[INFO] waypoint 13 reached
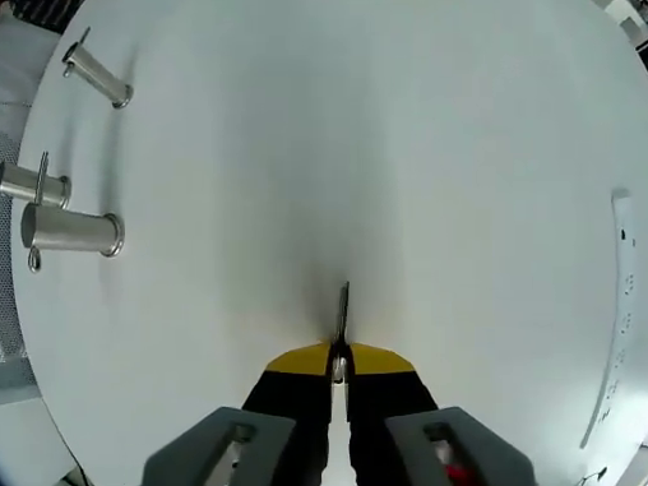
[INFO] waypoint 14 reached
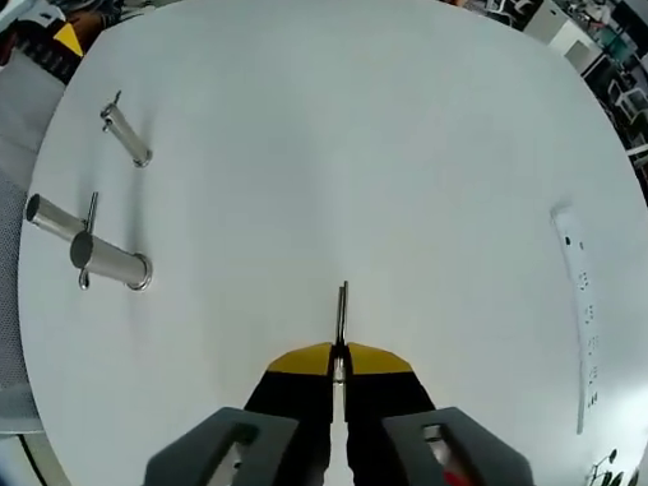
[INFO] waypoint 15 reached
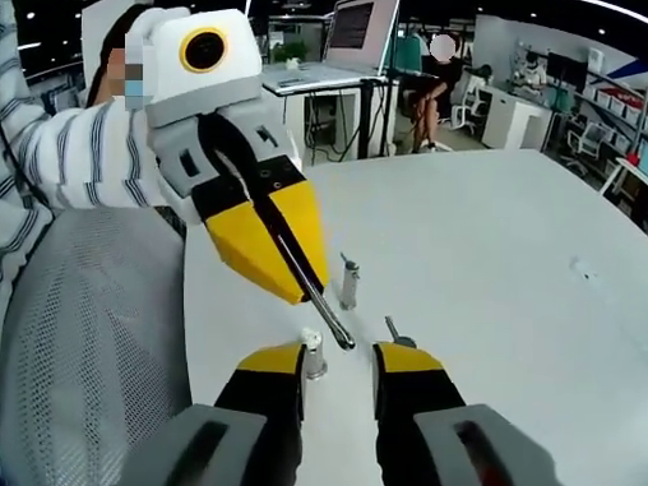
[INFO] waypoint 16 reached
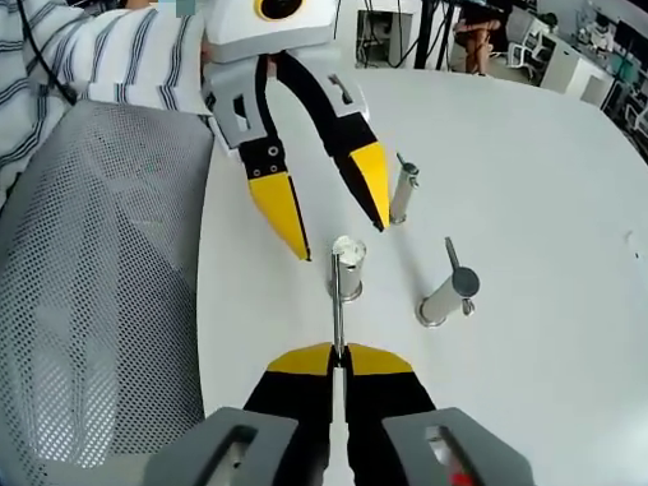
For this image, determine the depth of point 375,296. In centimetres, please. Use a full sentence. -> Point 375,296 has a depth from the camera of 20.4 cm.
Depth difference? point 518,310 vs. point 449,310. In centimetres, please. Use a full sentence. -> Point 518,310 sits deeper in the scene than point 449,310, by 3.3 cm.
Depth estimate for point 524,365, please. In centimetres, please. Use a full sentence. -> Seen from the camera, point 524,365 lies at a depth of 16.3 cm.
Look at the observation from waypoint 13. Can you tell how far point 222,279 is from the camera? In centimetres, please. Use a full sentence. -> From where the picture was taken, point 222,279 is about 12.4 cm away.
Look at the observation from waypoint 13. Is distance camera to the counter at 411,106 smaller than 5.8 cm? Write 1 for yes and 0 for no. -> 0
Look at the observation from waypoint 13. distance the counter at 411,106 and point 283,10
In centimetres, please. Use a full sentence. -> The vector from the counter at 411,106 to point 283,10 has a length of 11.0 cm.
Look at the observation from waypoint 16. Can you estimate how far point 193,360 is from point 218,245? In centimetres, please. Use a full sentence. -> The Euclidean distance from point 218,245 to point 193,360 measures 11.1 cm.
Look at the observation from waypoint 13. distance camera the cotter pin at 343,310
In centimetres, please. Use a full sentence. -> The cotter pin at 343,310 appears at a camera distance of 12.4 cm.
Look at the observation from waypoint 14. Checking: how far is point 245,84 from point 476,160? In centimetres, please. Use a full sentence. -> Going straight from point 245,84 to point 476,160 covers 22.6 cm.
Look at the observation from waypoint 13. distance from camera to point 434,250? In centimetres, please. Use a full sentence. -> Point 434,250 has a depth from the camera of 12.7 cm.
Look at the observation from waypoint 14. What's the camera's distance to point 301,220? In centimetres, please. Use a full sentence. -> The camera's distance to point 301,220 comes out to 18.1 cm.
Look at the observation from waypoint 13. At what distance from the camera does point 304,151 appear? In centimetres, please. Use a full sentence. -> Relative to the camera, point 304,151 sits at a depth of 12.7 cm.
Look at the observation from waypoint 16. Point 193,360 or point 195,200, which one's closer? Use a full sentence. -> Looking at point 195,200 and point 193,360, the camera sits closer to point 193,360.
